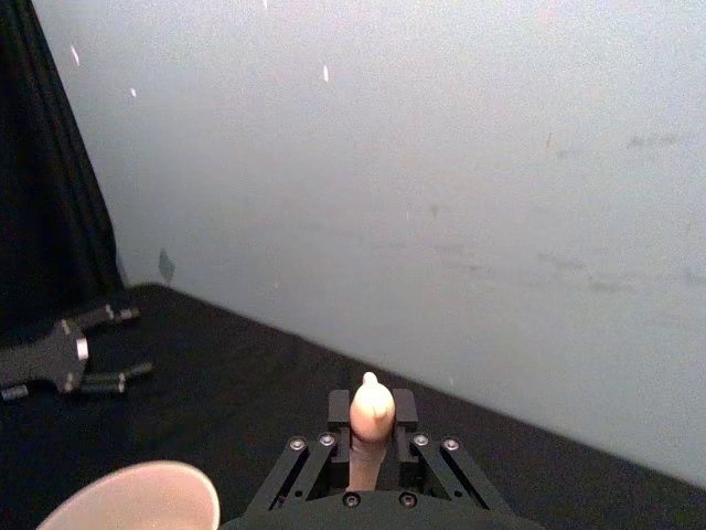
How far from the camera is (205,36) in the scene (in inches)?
22.30

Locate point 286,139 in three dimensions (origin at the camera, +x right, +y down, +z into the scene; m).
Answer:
(-0.080, -0.156, 0.538)

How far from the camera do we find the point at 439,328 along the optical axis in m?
0.489

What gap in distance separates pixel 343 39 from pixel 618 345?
38.9 cm

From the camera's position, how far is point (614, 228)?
1.131 ft

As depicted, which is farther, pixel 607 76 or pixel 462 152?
pixel 462 152

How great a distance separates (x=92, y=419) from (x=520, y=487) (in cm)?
47.8

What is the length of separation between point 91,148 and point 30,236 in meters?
0.225

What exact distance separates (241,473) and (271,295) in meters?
0.295

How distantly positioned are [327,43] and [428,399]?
1.321 feet

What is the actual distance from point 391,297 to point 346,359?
0.119 metres

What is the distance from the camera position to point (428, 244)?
460 millimetres

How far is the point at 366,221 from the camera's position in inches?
19.76

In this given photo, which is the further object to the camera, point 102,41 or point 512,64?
point 102,41

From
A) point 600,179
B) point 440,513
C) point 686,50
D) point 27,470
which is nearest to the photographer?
point 440,513

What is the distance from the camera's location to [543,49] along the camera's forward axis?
33.4cm

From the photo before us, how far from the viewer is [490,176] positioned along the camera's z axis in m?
0.394

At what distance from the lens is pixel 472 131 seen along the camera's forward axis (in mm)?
390

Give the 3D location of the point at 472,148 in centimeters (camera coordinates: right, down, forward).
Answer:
(11.1, -10.7, 39.6)

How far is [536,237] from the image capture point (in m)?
0.387

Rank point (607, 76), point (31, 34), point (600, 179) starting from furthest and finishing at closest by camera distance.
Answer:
point (31, 34), point (600, 179), point (607, 76)

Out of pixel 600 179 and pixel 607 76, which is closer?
pixel 607 76

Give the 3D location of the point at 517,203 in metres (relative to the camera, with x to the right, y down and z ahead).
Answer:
(0.149, -0.055, 0.387)
